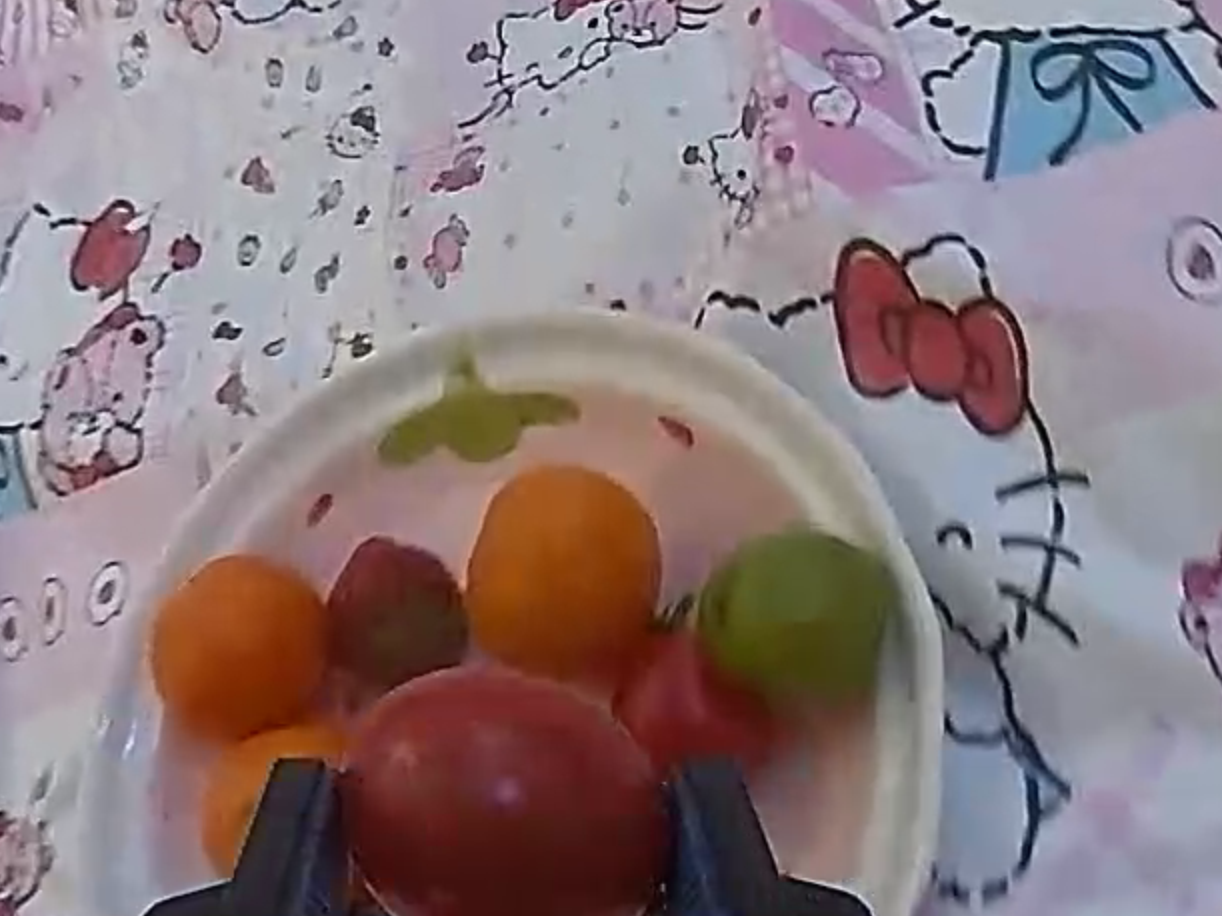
<question>If a background remover erased everything farther away than the nearer of the green fruit at (793, 617) and the cherry tomato at (505, 815), would the green fruit at (793, 617) survive?</question>
<answer>no</answer>
<question>If a plate must go to the left of both the cherry tomato at (505, 815) and the green fruit at (793, 617) in the image, which one must it go beside, the cherry tomato at (505, 815) or the green fruit at (793, 617)?</question>
<answer>the cherry tomato</answer>
<question>With view-space z negative in front of the camera, would the green fruit at (793, 617) or the cherry tomato at (505, 815) have a z of smaller magnitude? Answer the green fruit at (793, 617) or the cherry tomato at (505, 815).</question>
<answer>the cherry tomato</answer>
<question>Switching this landscape shot to portrait by rotating it 90 degrees to the left, is the cherry tomato at (505, 815) above or below the green fruit at (793, 617)?</question>
<answer>below</answer>
